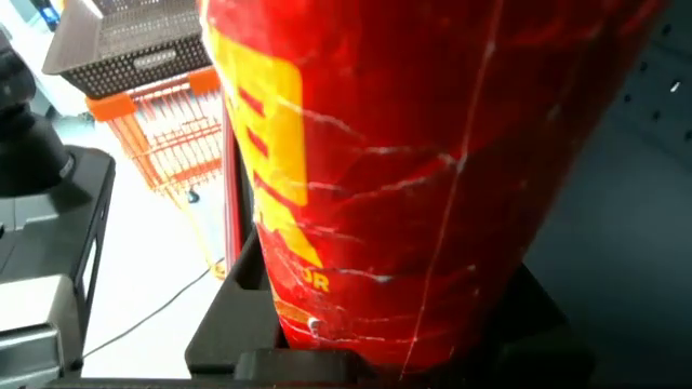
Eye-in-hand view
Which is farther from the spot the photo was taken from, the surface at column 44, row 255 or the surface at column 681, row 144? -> Of the surface at column 44, row 255 and the surface at column 681, row 144, the one farther from the camera is the surface at column 44, row 255.
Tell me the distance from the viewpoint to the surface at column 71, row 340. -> The camera is separated from the surface at column 71, row 340 by 35.2 centimetres.
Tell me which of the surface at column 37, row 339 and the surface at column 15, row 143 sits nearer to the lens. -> Of the surface at column 37, row 339 and the surface at column 15, row 143, the one in front from the camera's view is the surface at column 37, row 339.
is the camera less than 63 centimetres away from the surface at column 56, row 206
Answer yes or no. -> yes
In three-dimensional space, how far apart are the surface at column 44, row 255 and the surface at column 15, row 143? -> Between the surface at column 44, row 255 and the surface at column 15, row 143, the distance is 12.8 centimetres.
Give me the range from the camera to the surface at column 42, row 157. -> The photo places the surface at column 42, row 157 at a depth of 41.2 centimetres.
